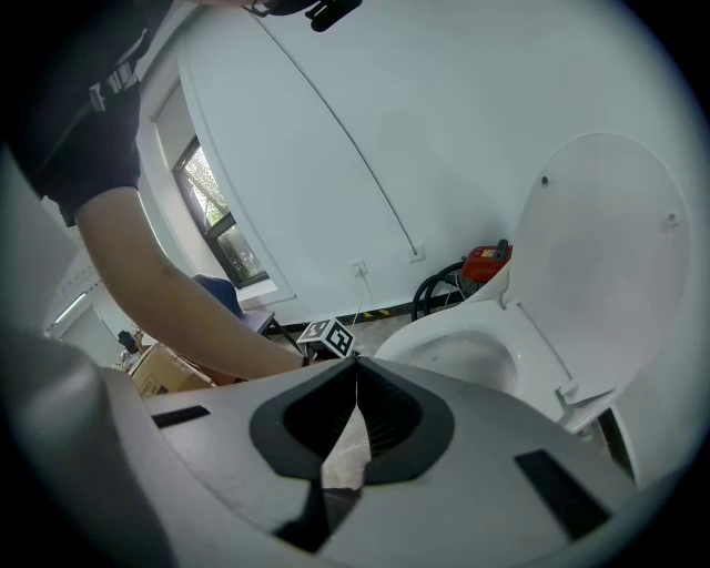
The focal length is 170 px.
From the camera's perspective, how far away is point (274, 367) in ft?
0.73

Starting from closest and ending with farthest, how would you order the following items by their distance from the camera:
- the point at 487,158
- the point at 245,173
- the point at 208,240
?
the point at 487,158
the point at 245,173
the point at 208,240

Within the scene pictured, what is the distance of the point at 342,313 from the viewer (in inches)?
47.67

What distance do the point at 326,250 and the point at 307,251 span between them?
131 millimetres

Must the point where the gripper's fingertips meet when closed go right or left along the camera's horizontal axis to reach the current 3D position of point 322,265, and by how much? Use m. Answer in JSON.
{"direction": "left", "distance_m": 0.220}

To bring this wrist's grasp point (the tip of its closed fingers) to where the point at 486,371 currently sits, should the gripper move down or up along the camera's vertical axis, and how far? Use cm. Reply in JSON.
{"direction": "down", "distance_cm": 22.1}

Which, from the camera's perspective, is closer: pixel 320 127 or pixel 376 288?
pixel 320 127

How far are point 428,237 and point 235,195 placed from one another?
4.180 feet

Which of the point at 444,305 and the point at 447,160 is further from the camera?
the point at 444,305

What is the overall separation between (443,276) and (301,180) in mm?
950

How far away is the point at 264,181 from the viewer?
34.17 inches

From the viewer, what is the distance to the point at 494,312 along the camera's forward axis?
1.243ft

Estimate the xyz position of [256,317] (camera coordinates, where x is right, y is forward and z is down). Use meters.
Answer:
(-0.621, 0.931, 0.235)

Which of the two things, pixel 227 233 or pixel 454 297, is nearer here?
pixel 454 297

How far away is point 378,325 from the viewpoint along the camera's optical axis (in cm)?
112.4

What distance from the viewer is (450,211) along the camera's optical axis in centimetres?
75.9

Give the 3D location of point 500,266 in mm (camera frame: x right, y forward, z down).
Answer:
(531, 512, -48)

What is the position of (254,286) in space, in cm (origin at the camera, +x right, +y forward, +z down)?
(-101.6, 150.5, 7.0)

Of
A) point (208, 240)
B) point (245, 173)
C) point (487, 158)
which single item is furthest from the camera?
point (208, 240)

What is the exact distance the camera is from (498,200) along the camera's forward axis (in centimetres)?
67.1

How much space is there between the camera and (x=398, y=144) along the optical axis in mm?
656

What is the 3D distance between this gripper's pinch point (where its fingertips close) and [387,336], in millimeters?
979

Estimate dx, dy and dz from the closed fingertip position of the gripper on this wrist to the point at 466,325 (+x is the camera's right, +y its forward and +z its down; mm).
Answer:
(319, 317, 79)

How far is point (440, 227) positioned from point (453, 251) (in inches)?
6.07

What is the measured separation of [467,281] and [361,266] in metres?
0.58

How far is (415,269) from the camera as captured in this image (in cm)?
94.8

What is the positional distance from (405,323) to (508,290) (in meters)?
0.73
